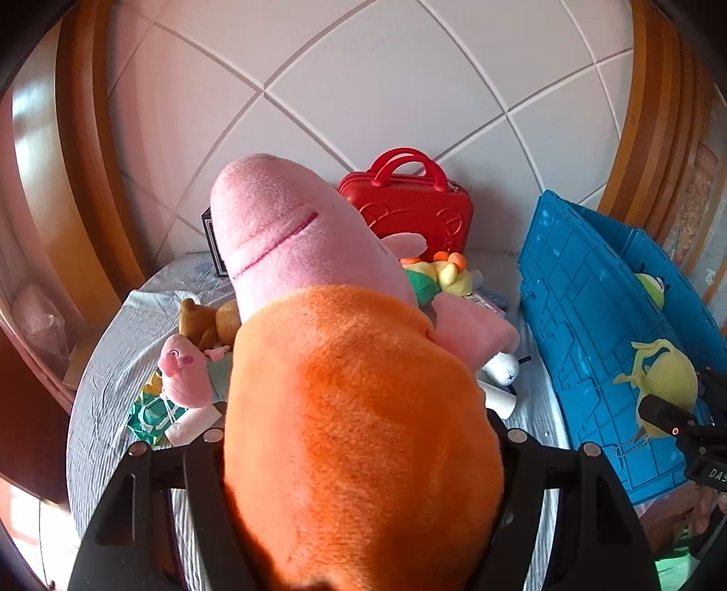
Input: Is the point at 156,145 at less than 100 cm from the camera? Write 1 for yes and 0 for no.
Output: 1
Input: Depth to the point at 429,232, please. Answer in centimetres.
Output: 57.4
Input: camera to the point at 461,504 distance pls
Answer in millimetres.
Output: 49
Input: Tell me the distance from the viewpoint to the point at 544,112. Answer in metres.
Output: 0.500
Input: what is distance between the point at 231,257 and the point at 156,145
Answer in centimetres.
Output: 75.4
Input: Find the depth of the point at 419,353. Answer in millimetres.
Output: 72
